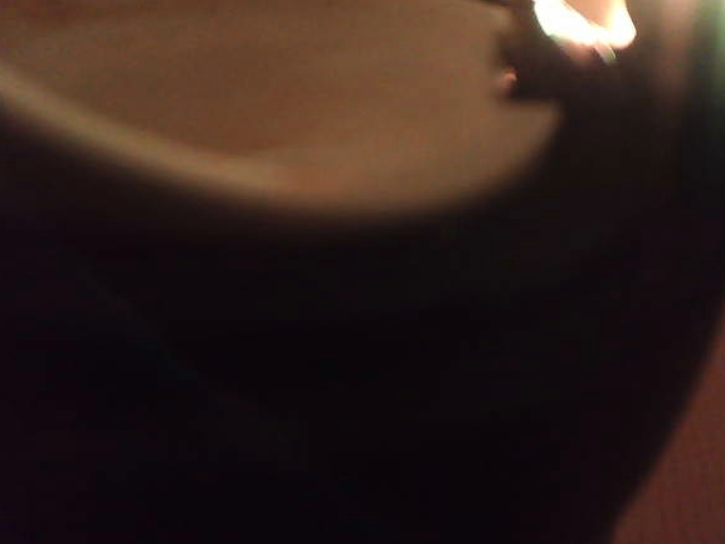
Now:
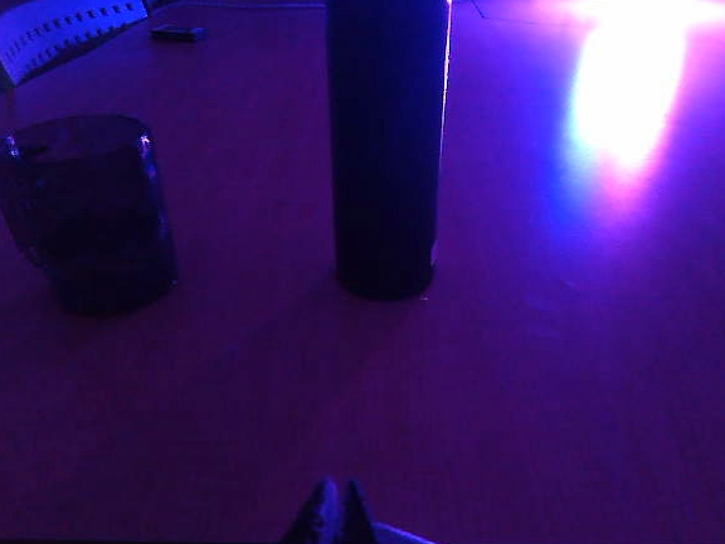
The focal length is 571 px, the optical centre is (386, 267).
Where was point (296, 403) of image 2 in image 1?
out of view
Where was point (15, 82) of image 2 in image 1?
out of view
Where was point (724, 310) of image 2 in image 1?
out of view
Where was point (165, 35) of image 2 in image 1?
out of view
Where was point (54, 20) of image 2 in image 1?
out of view
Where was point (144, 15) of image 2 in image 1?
out of view
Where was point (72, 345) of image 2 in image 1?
out of view
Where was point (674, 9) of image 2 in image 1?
out of view
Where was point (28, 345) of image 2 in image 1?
out of view
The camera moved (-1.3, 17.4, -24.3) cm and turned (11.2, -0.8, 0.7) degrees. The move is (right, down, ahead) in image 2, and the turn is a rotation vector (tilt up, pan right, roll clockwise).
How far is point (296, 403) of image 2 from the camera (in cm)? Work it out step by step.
Match in image 1: out of view, so can't triangulate
Estimated depth ≈ 28.2 cm
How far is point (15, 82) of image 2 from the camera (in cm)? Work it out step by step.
Match in image 1: out of view, so can't triangulate
Estimated depth ≈ 79.6 cm
